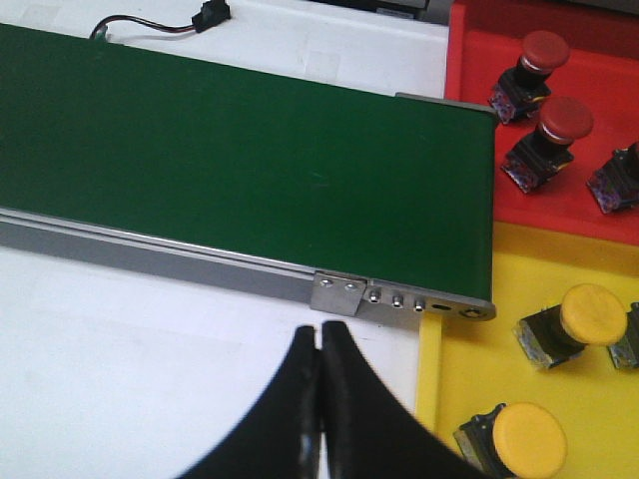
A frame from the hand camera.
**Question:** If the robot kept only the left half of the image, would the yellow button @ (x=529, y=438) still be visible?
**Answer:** no

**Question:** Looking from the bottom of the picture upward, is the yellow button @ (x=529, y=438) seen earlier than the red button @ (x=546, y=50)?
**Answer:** yes

